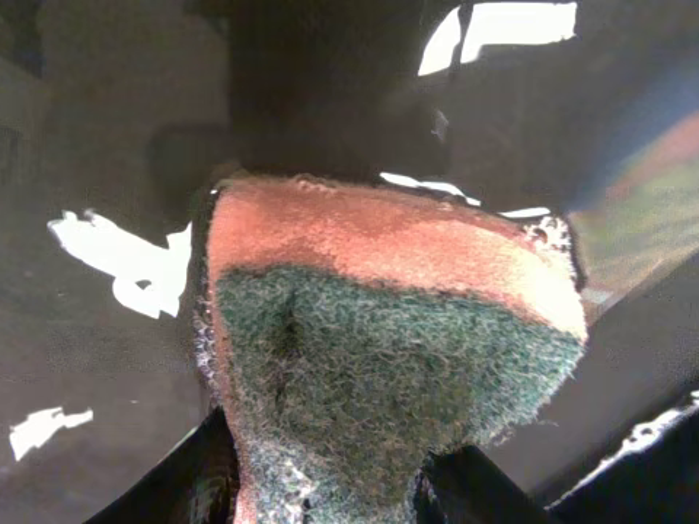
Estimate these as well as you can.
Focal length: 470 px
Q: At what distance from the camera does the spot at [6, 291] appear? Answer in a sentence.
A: The spot at [6, 291] appears at a camera distance of 7.7 centimeters.
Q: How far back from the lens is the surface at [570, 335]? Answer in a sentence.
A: The camera is separated from the surface at [570, 335] by 6.2 centimeters.
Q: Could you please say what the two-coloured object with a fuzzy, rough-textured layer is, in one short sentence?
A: It looks like a cleaning sponge with a scouring layer.
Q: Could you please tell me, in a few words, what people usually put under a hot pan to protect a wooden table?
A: A trivet or heatproof mat.
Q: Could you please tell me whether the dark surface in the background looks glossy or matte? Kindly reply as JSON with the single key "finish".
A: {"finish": "glossy"}
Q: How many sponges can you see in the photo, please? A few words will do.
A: Just one sponge.
